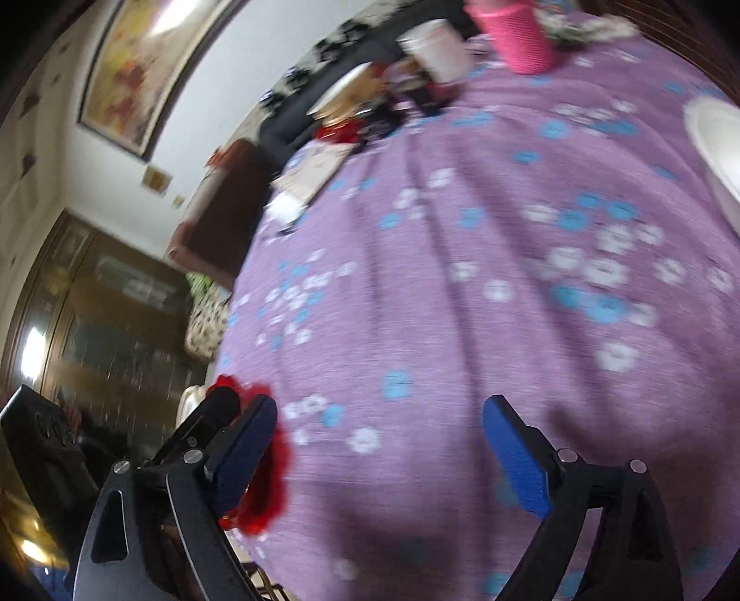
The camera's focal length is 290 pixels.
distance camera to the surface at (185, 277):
114.4 in
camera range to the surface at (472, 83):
11.8 in
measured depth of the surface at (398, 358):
8.8 in
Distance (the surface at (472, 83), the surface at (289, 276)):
16.0 in
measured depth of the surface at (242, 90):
47.9 in
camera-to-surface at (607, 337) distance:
5.0 in
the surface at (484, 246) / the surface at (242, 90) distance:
77.1 in
